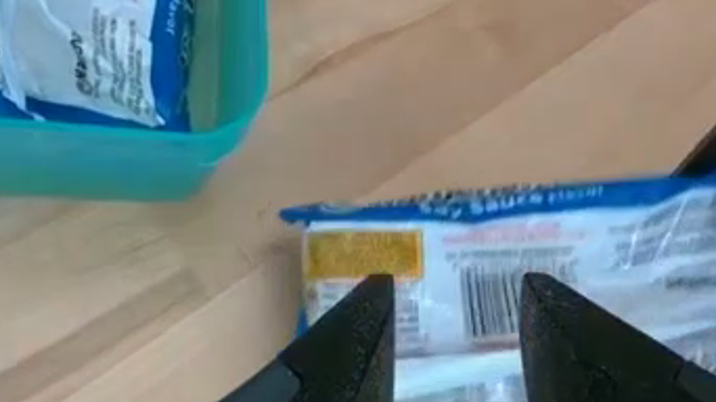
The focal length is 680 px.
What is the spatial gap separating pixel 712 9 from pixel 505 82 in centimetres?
13.8

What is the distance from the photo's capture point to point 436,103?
0.856 feet

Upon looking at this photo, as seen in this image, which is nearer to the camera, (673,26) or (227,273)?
(227,273)

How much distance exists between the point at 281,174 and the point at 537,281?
0.470 feet

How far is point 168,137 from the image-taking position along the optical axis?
15.8 cm

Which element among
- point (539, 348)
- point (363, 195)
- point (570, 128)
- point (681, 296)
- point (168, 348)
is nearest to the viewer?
point (539, 348)

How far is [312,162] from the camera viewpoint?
238mm

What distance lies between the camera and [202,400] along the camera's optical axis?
0.665 ft

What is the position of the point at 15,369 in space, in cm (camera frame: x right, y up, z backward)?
(-9.4, -4.6, -19.3)

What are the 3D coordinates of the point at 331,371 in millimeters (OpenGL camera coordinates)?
(-3, -18, -72)

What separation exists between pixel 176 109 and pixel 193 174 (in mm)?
27

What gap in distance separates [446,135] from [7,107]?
147 millimetres

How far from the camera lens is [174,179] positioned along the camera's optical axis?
19.1 centimetres

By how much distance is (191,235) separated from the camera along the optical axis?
0.715 ft

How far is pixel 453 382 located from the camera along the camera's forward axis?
0.586ft

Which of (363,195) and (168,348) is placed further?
(363,195)

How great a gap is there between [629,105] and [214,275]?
190mm

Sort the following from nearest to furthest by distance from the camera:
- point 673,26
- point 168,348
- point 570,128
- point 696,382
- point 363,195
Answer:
point 696,382
point 168,348
point 363,195
point 570,128
point 673,26

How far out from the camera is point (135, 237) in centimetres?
21.3

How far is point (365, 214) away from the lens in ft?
0.63

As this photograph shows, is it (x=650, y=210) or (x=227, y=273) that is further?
(x=227, y=273)

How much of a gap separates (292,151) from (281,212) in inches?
1.45

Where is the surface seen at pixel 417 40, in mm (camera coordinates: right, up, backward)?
(24, 64, -269)
